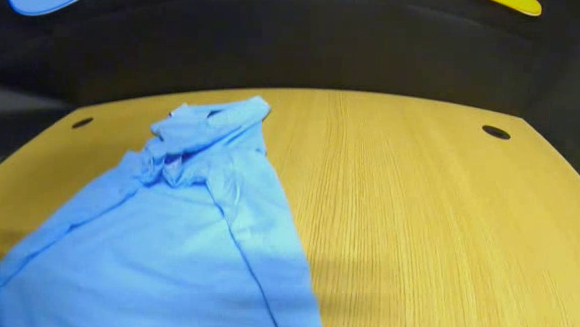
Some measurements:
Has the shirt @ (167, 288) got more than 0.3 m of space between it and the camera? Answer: nope
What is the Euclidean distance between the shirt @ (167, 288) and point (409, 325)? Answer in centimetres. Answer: Roughly 17.6 cm.
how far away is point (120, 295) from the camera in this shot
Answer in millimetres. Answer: About 196 mm from the camera.
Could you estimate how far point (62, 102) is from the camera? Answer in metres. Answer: Looks like 0.712 m.
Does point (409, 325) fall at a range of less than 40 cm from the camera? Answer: yep
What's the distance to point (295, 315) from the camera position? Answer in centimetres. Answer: Around 18.2 cm.
